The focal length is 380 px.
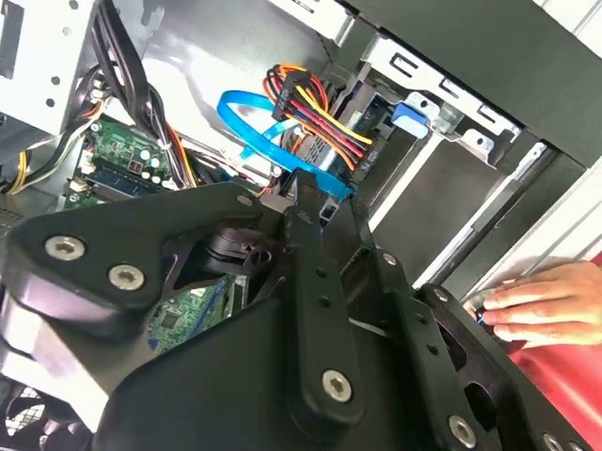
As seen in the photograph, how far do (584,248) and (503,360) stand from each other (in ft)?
1.43

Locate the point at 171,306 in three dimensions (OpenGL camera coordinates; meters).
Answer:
(-0.138, -0.090, -0.404)

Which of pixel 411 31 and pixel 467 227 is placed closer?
pixel 411 31

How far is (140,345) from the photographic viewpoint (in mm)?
68

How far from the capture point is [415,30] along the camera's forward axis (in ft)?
0.46

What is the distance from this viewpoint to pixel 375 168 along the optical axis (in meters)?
0.19

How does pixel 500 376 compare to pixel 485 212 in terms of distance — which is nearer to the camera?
pixel 500 376

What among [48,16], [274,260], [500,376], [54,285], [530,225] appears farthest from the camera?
[530,225]

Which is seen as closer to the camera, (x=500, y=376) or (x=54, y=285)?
(x=54, y=285)

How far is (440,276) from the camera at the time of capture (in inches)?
8.08

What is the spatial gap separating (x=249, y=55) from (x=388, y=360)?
0.917 feet

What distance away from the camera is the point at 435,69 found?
15.2 cm

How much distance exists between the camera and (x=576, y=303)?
378 mm

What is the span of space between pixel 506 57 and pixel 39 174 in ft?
1.12

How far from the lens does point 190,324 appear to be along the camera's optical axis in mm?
419

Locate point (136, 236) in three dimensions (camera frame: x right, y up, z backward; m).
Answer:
(-0.033, -0.003, -0.077)

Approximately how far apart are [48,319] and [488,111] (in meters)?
0.17

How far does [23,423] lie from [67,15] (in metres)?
0.33

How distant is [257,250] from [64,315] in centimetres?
5.4

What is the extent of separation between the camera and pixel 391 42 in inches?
5.75

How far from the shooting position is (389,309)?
0.10 meters

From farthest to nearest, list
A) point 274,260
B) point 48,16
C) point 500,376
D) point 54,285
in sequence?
point 48,16, point 274,260, point 500,376, point 54,285

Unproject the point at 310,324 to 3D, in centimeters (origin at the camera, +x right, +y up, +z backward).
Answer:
(0.2, -2.0, -7.2)
